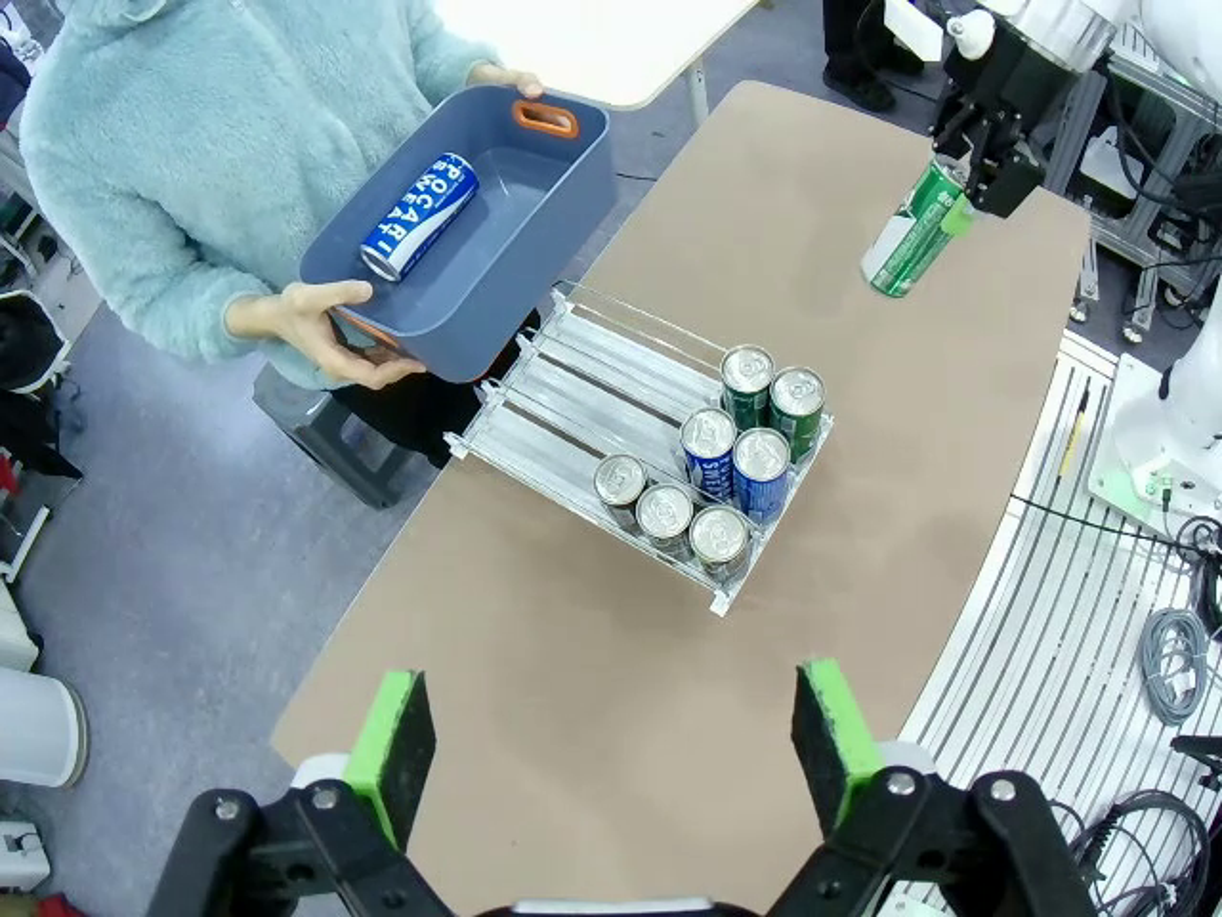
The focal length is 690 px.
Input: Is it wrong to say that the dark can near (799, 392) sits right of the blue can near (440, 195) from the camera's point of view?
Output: no
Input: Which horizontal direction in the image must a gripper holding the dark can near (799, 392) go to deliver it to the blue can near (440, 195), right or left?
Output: left
